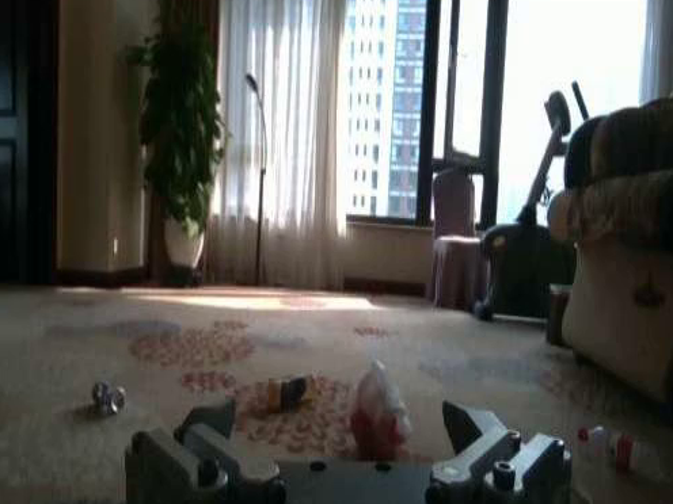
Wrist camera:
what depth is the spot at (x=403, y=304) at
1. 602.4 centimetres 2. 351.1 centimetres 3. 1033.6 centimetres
2. 351.1 centimetres
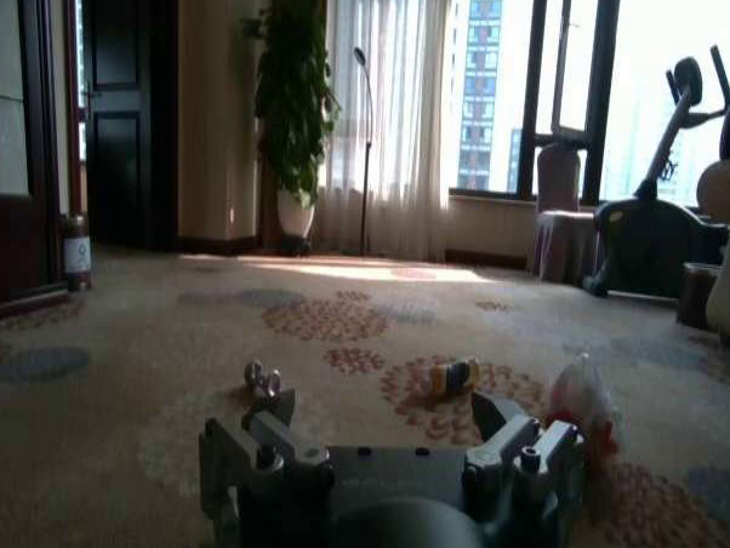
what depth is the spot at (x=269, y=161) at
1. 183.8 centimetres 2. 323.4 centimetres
2. 323.4 centimetres
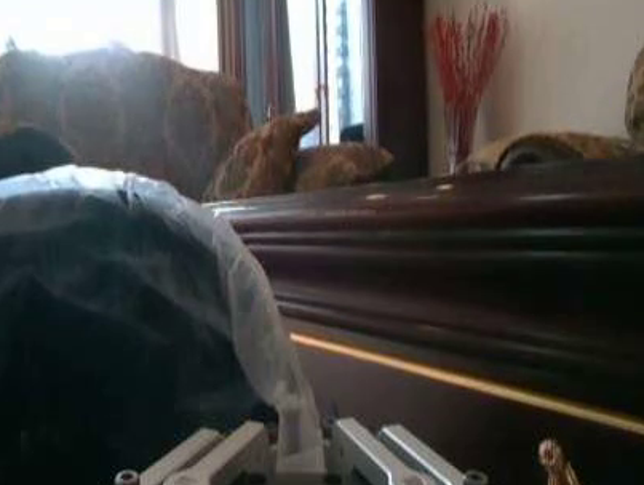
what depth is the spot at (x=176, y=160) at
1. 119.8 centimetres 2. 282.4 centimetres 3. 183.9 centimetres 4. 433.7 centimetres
3. 183.9 centimetres
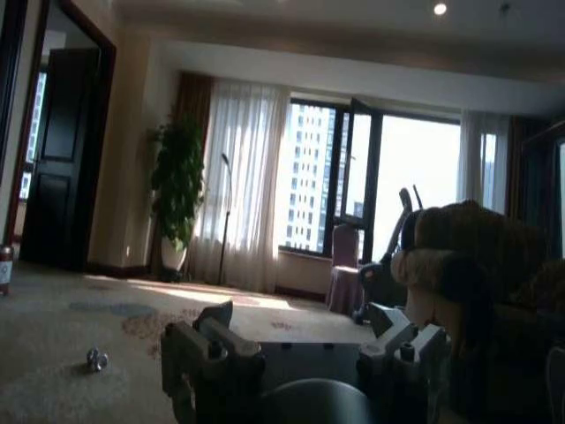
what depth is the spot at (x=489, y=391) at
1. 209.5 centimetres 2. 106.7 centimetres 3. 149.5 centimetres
3. 149.5 centimetres
